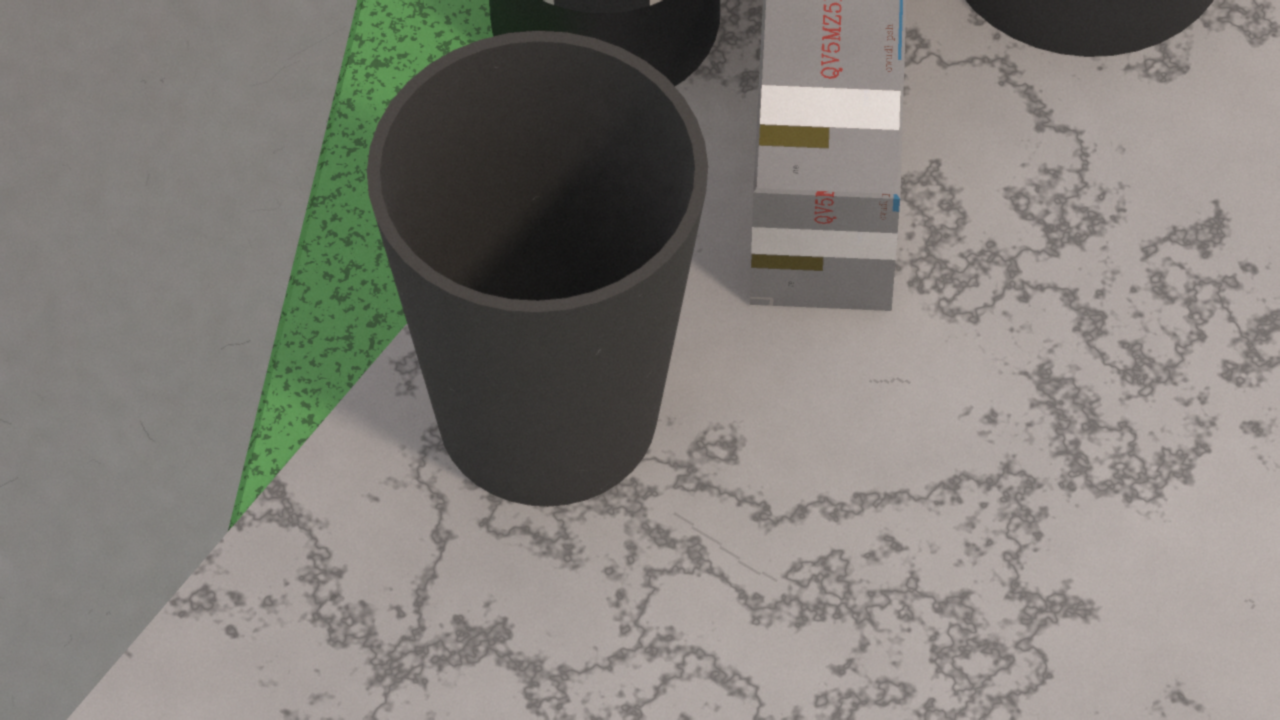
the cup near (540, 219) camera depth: 1.10 m
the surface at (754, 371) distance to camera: 1.13 m
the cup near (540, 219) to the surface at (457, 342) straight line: 0.07 m
